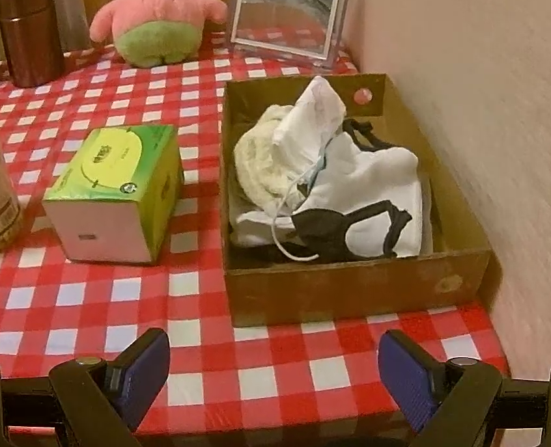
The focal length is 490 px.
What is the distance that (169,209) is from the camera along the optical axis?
486 millimetres

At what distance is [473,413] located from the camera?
0.079 metres

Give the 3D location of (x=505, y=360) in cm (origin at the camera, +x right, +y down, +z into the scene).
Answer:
(18.9, 11.2, 35.6)

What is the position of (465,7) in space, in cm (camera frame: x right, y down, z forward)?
(17.3, -19.7, 38.9)

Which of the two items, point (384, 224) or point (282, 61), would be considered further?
point (282, 61)

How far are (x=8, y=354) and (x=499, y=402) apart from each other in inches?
15.68

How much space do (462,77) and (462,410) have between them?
0.404 m

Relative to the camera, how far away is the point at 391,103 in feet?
1.956

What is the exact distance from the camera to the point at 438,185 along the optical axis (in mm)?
458

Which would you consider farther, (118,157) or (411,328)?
(118,157)

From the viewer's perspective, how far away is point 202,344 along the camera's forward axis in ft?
1.241

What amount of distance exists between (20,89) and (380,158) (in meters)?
0.684

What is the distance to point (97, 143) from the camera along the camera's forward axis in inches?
18.17

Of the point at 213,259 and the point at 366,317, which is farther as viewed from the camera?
the point at 213,259

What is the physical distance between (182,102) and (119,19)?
0.217m

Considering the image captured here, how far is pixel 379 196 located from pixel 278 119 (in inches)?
5.13

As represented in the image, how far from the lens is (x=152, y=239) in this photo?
431mm

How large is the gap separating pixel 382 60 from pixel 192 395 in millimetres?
533

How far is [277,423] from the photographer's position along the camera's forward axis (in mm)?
324

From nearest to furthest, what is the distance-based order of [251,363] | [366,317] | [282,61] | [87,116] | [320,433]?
[320,433], [251,363], [366,317], [87,116], [282,61]

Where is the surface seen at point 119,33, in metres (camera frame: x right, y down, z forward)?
(-0.267, -0.325, 0.757)

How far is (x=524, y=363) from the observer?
0.332m

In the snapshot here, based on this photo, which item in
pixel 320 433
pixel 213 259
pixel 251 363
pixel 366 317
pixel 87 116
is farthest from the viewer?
pixel 87 116
